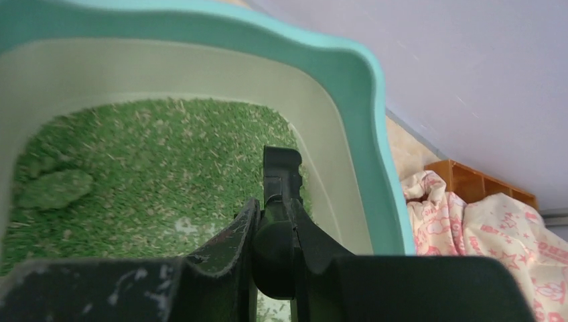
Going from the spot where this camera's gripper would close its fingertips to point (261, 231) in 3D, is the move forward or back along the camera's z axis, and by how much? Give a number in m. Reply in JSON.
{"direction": "back", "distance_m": 0.050}

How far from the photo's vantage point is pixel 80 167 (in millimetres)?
266

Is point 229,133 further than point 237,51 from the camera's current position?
Yes

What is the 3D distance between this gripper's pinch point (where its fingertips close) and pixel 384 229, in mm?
149

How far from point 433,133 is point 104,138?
52.2 cm

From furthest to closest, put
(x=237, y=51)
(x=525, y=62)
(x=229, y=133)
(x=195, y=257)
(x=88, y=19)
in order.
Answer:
(x=525, y=62) > (x=229, y=133) > (x=237, y=51) > (x=88, y=19) > (x=195, y=257)

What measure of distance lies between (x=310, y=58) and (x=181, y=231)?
213mm

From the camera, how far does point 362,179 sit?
293mm

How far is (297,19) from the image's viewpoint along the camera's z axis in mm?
447

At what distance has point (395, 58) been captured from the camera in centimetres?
44.0

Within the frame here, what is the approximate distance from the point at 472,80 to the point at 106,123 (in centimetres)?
48.0

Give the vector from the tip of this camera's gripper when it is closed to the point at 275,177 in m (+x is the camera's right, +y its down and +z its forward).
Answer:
(-0.002, -0.011, 0.042)

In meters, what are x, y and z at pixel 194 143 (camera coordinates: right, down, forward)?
(-0.100, -0.022, 0.323)

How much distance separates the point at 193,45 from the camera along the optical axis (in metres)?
0.259

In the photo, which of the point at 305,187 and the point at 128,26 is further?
the point at 305,187

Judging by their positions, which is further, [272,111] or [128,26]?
[272,111]

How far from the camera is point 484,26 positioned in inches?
14.01

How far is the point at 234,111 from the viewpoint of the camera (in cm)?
35.4

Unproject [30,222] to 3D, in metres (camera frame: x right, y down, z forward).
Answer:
(-0.209, 0.049, 0.235)

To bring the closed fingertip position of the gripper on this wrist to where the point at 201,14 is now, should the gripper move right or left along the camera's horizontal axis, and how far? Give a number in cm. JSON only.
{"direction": "left", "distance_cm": 5.0}

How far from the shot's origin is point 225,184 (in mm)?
329

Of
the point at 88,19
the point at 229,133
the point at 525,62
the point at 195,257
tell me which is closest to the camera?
the point at 195,257

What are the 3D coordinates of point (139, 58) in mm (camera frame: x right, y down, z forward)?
(-130, -93, 258)

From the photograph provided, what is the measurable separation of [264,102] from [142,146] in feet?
0.496

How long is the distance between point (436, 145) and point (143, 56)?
51.7 centimetres

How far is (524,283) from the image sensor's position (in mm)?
363
